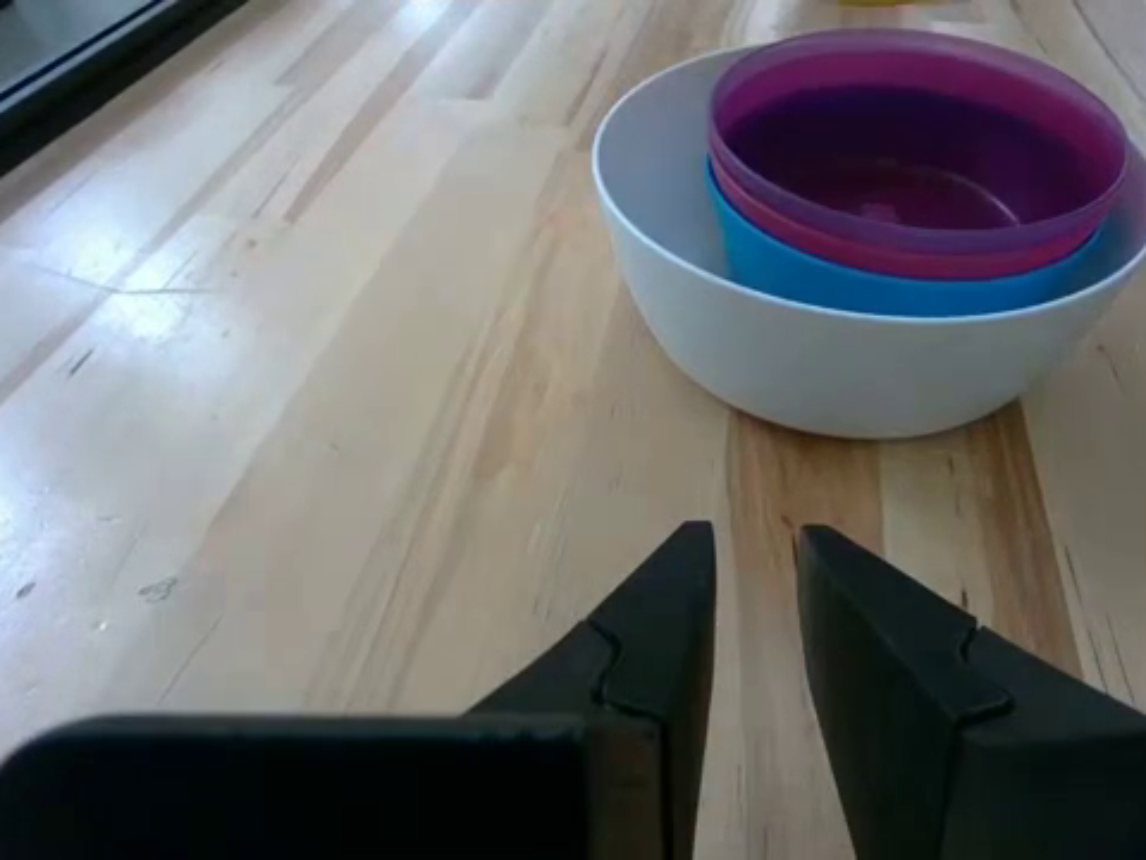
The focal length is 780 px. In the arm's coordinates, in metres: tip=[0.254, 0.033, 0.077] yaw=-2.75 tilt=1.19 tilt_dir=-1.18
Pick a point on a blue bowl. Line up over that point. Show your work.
Blue bowl: at (777, 271)
Going straight down, the gripper lands at: (740, 799)
Offset right in the picture ≈ 0.012 m
Offset up in the picture ≈ 0.112 m
Picture right, in the arm's axes = (cos(yaw), sin(yaw)) = (cos(-2.75), sin(-2.75)) = (-0.924, -0.382)
Picture up, in the arm's axes = (-sin(yaw), cos(yaw)) = (0.382, -0.924)
Move = offset right * picture right + offset up * picture up = 0.012 * (-0.924, -0.382) + 0.112 * (0.382, -0.924) = (0.032, -0.108) m
Target = tip + move = (0.254, 0.033) + (0.032, -0.108) = (0.286, -0.075) m
Length of the move = sqrt(0.032^2 + (-0.108)^2) = 0.113 m
Already lined up (within 0.02 m)? 0.113 >= 0.02, so no
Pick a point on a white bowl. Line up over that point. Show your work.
White bowl: at (832, 371)
Going straight down, the gripper lands at: (740, 799)
Offset right in the picture ≈ 0.024 m
Offset up in the picture ≈ 0.083 m
Picture right, in the arm's axes = (cos(yaw), sin(yaw)) = (cos(-2.75), sin(-2.75)) = (-0.924, -0.382)
Picture up, in the arm's axes = (-sin(yaw), cos(yaw)) = (0.382, -0.924)
Move = offset right * picture right + offset up * picture up = 0.024 * (-0.924, -0.382) + 0.083 * (0.382, -0.924) = (0.010, -0.086) m
Target = tip + move = (0.254, 0.033) + (0.010, -0.086) = (0.264, -0.053) m
Length of the move = sqrt(0.010^2 + (-0.086)^2) = 0.087 m
Already lined up (within 0.02 m)? 0.087 >= 0.02, so no
